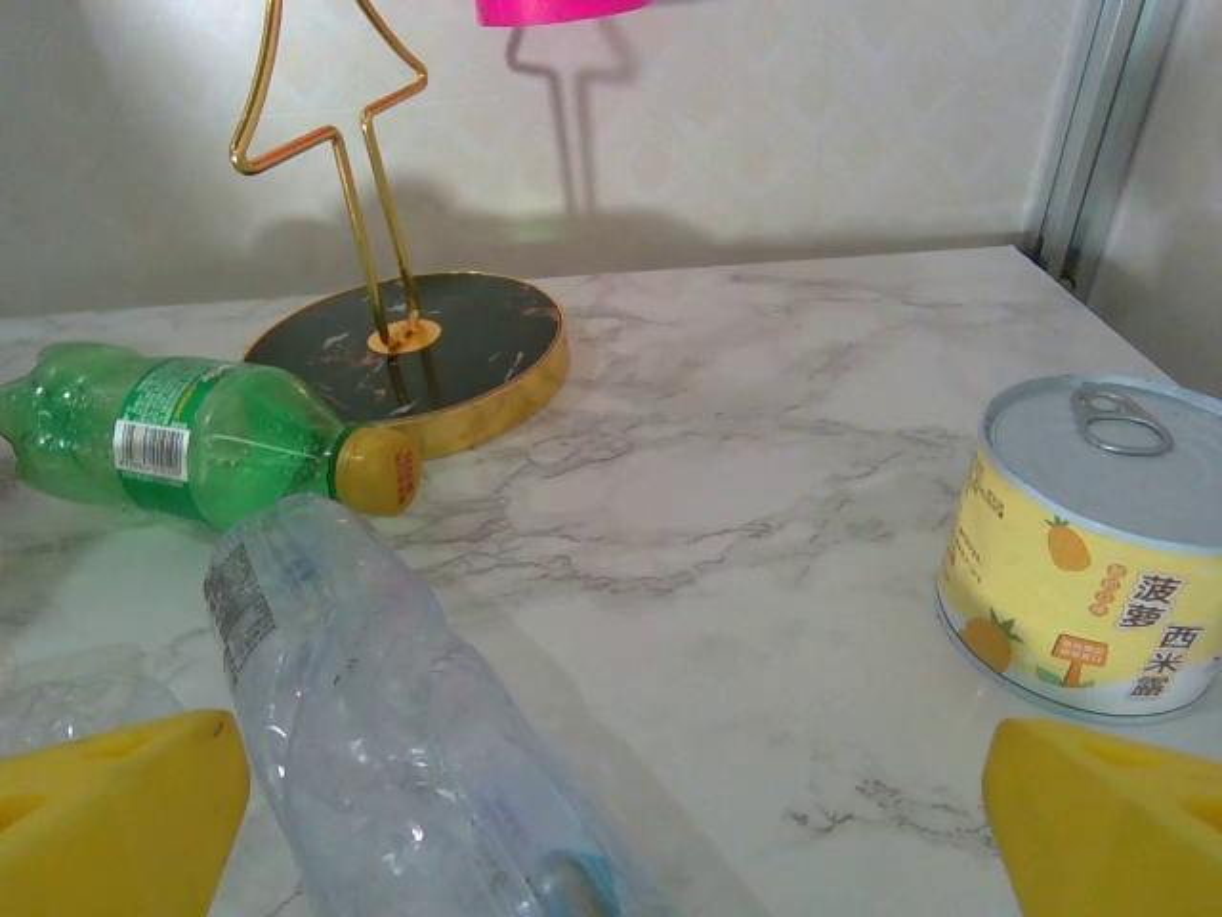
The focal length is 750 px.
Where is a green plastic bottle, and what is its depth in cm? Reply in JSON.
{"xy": [188, 438], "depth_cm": 24.6}
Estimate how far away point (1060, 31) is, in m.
0.410
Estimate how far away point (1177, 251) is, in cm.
39.6
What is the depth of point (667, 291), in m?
0.427
